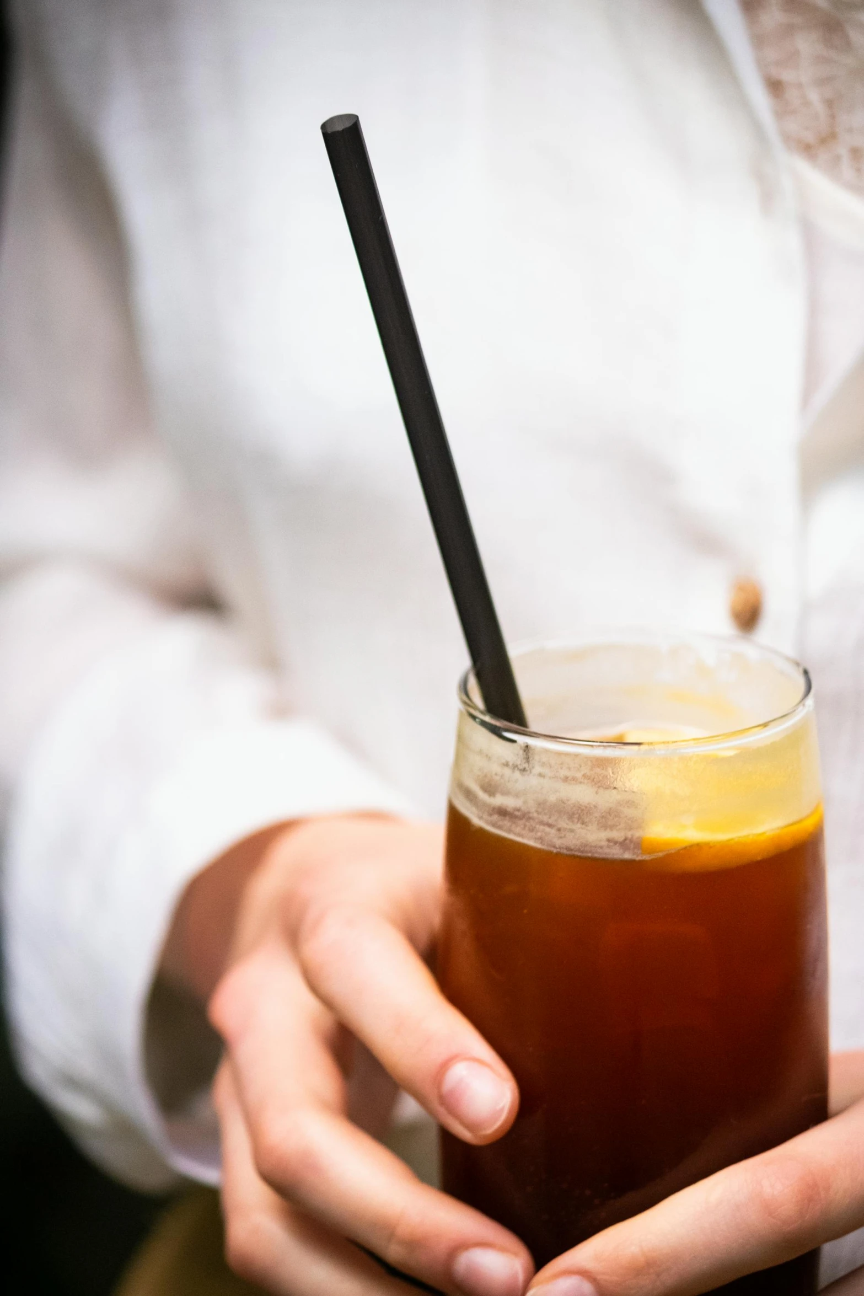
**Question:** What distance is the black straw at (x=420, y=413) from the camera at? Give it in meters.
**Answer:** 0.337 m.

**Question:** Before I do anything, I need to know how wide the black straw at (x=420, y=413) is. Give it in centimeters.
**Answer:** 0.6 cm.

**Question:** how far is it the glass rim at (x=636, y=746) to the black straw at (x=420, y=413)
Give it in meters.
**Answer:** 0.076 m.

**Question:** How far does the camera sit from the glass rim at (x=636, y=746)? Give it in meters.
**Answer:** 0.317 m.

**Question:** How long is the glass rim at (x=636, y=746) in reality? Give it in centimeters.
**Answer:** 6.5 cm.

